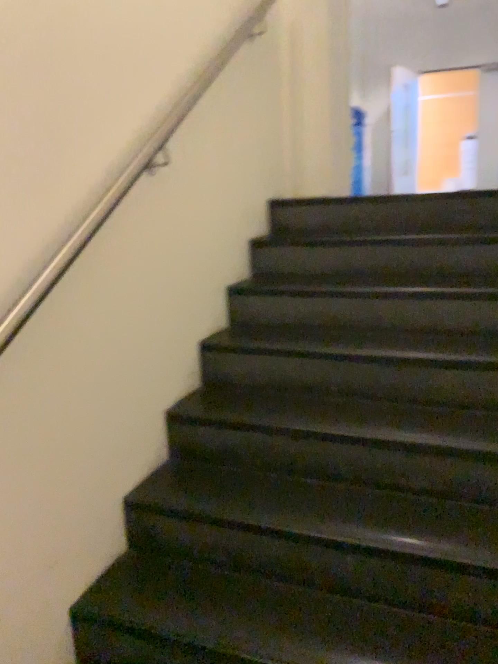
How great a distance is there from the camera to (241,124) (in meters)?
2.54

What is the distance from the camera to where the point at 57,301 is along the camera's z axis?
136 centimetres

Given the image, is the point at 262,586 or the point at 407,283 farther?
the point at 407,283

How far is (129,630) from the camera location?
1.39m

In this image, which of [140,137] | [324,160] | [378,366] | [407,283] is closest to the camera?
[140,137]

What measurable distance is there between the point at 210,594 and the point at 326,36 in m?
2.65

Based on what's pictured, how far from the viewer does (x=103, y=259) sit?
5.09ft

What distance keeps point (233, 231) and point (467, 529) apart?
154 cm

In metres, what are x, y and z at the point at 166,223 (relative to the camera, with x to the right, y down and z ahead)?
(-0.28, -0.34, 1.90)

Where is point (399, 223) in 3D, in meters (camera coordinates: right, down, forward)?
(0.67, -0.45, 2.47)

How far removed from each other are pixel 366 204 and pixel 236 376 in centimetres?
108

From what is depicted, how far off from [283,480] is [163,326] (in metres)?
0.64

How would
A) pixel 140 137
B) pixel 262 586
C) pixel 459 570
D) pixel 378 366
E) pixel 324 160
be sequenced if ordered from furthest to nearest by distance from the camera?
pixel 324 160 > pixel 378 366 > pixel 140 137 > pixel 262 586 > pixel 459 570

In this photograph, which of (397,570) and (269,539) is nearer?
(397,570)

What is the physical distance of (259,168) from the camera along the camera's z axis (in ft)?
9.09

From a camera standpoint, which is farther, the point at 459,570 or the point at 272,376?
the point at 272,376

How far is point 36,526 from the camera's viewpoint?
133 cm

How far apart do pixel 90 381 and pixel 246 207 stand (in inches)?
54.2

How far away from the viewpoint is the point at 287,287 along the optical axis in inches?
92.5

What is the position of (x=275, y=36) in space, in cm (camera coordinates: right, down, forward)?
(13, -143, 279)

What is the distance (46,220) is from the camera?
133 cm

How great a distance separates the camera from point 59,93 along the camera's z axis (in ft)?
4.47

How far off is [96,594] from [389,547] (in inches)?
31.1
